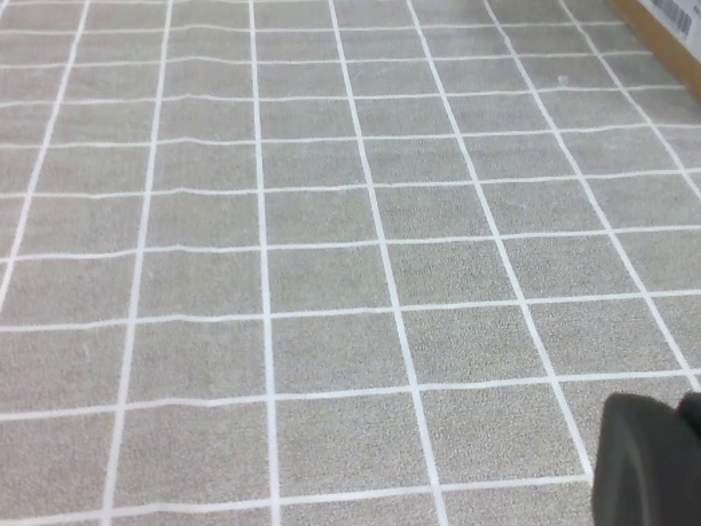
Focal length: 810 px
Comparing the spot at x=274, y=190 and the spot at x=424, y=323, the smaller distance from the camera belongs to the spot at x=424, y=323.
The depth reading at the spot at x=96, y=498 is 0.228 m.
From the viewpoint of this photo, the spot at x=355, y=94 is 0.403 m away.
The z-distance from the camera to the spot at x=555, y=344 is 0.278 m.
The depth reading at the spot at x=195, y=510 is 0.226 m.
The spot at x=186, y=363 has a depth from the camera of 0.266 m.
